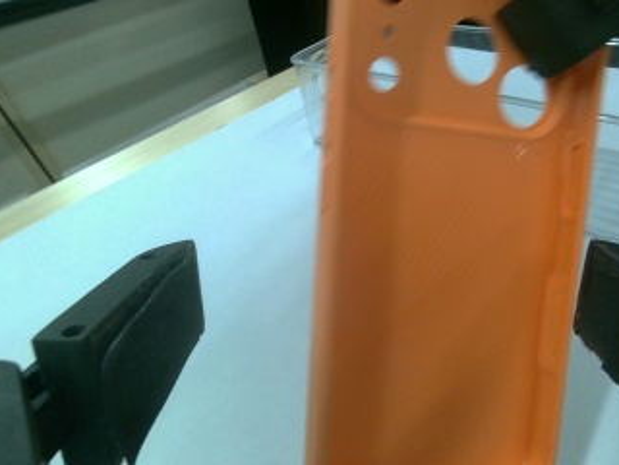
**Question:** Please tell me the depth of the surface at column 569, row 64 as seen from the camera. A rough figure will do.
**Answer:** 10 centimetres or so.

**Question:** What is the direct line distance between the surface at column 120, row 256 and the surface at column 515, row 39? A rough figure will do.
**Answer:** ~27 centimetres

**Question:** between the surface at column 515, row 39 and the surface at column 130, row 334 which is further from camera
**Answer:** The surface at column 515, row 39 is further.

**Question:** What depth would a depth sensor at the camera report for the surface at column 204, row 165? A rough figure will do.
**Answer:** The depth is 37 centimetres.

**Question:** how far between the surface at column 569, row 64 and the surface at column 130, row 334
A rough figure will do.
**Answer:** That's roughly 12 centimetres.

**Question:** Work out how far the surface at column 120, row 256 is from the camera's viewpoint. A rough figure will do.
**Answer:** 29 centimetres, roughly.

**Question:** Tell me if the surface at column 414, row 398 is nearer to the camera than 5 centimetres.
**Answer:** No.

**Question:** Does the gap between the lens and the surface at column 474, row 310 exceed 4 centimetres?
**Answer:** Yes.

